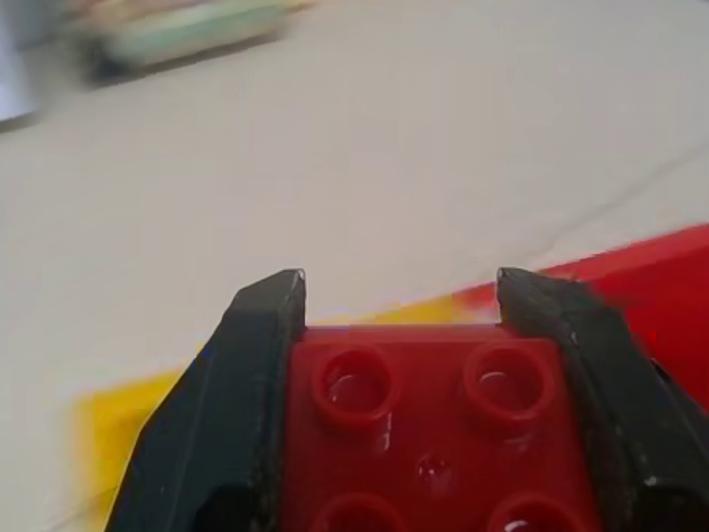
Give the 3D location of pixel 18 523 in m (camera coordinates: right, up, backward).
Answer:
(-0.129, -0.099, -0.244)

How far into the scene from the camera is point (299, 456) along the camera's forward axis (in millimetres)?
70

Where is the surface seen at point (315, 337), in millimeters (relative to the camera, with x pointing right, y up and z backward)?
(-5, -9, -82)

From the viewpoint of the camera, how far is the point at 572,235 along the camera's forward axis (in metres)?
0.377

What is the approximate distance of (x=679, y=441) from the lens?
6.2cm

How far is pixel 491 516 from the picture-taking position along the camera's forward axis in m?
0.064

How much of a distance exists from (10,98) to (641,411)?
0.465m

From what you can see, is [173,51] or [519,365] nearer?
[519,365]

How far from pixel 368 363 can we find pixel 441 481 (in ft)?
0.050

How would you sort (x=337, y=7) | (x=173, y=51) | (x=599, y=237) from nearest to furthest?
(x=599, y=237) < (x=173, y=51) < (x=337, y=7)

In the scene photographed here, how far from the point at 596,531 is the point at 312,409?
3.2 cm

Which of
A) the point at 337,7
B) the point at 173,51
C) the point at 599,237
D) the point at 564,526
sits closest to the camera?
the point at 564,526

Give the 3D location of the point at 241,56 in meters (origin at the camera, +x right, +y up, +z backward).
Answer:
(-0.096, 0.179, -0.528)

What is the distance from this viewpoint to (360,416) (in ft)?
0.228

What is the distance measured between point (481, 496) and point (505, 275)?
3.6 cm

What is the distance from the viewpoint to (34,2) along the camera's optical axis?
0.503 metres

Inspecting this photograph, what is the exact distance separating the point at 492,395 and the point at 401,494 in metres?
0.016

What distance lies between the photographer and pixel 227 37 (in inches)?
20.44

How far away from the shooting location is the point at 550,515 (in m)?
0.065

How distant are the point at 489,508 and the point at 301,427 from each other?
0.072 ft

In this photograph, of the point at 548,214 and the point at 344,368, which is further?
the point at 548,214

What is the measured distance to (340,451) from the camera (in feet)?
0.230

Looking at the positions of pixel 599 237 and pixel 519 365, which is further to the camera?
pixel 599 237
